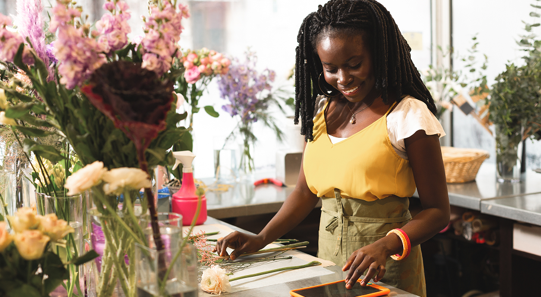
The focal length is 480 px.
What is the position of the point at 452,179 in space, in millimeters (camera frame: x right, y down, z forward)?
(849, 143, 2266)

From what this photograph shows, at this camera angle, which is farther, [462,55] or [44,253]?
[462,55]

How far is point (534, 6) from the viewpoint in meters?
2.24

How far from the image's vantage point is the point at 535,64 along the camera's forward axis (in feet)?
7.22

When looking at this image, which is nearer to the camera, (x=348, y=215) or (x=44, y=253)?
(x=44, y=253)

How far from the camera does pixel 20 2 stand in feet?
2.77

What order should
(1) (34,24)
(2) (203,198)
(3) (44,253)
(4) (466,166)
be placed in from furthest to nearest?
(4) (466,166) → (2) (203,198) → (1) (34,24) → (3) (44,253)

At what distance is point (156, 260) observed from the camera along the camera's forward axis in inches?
24.2

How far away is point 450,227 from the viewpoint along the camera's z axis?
2.21 m

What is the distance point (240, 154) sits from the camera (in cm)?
249

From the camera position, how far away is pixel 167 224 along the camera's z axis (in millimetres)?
659

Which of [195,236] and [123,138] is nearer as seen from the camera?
[123,138]

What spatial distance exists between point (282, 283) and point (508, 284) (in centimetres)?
119

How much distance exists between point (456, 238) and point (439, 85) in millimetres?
1454

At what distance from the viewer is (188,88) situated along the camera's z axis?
2352mm

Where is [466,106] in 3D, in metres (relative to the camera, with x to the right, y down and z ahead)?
(1.02, -0.22, 2.53)

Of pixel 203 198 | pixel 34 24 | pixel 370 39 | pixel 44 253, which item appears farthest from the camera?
pixel 203 198

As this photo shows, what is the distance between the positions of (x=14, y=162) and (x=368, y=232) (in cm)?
89

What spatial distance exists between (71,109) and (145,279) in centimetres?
26

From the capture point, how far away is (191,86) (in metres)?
2.35

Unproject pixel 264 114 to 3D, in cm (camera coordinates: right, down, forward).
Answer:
(-3, -18, 254)

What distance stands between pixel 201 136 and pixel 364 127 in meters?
1.57

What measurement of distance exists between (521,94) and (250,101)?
127 cm
